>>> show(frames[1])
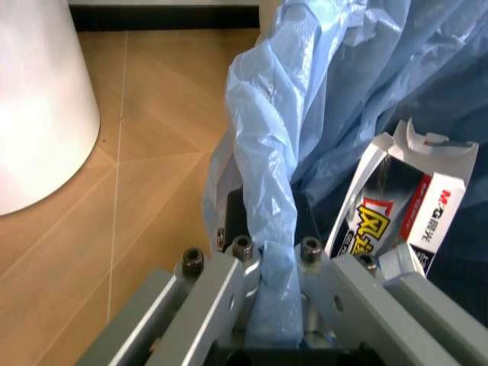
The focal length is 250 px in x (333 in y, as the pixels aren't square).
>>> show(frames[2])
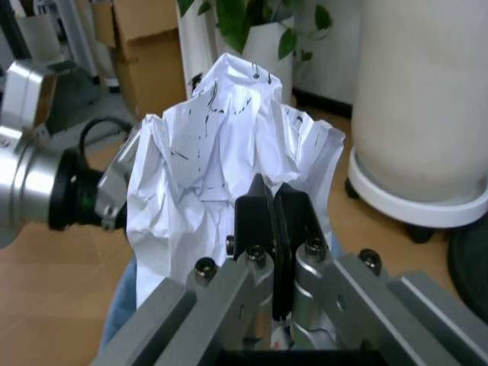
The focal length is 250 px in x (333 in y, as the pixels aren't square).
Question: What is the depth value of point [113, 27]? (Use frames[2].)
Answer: Approx. 1366mm.

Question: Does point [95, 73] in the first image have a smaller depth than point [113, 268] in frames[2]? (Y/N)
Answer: Y.

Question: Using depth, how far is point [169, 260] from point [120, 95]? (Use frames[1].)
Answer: Approx. 399mm.

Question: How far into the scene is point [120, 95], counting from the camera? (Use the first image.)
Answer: Approx. 669mm.

